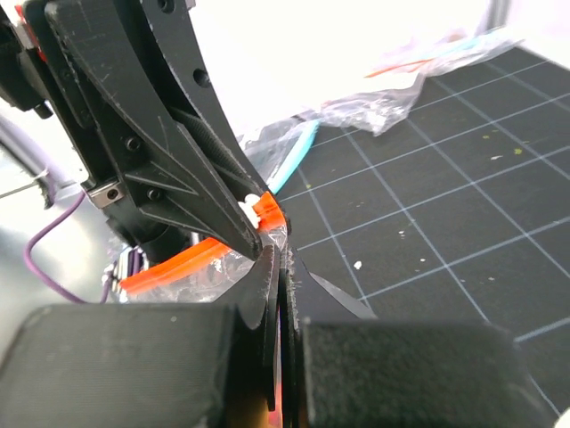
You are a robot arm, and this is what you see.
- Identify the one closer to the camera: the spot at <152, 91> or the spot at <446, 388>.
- The nearer one is the spot at <446, 388>.
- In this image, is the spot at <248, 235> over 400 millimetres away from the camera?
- No
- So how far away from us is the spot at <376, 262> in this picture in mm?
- Depth: 449 millimetres.
